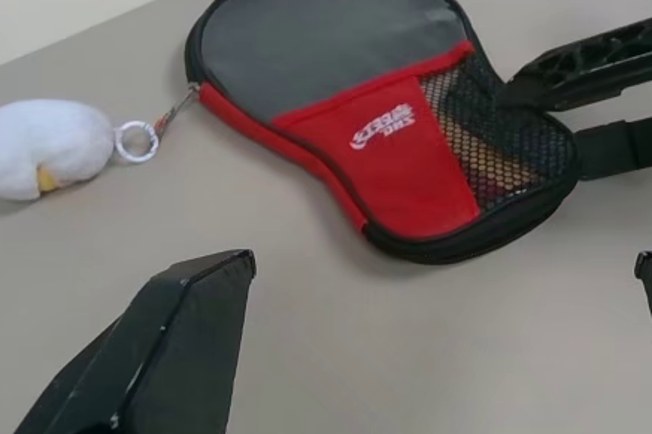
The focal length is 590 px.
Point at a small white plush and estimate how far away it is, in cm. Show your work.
Location: (27, 149)
Opposite edges: (20, 101), (52, 189)
Span in pixels = sqrt((52 - 20)^2 + (189 - 101)^2) = 94 px
Real span: about 4.3 cm
Distance = focal length * real span / span in pixels = 590 * 4.3 / 94 = 27.0 cm
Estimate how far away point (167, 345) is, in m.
0.067
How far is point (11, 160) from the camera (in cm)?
25.9
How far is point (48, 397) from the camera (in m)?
0.061
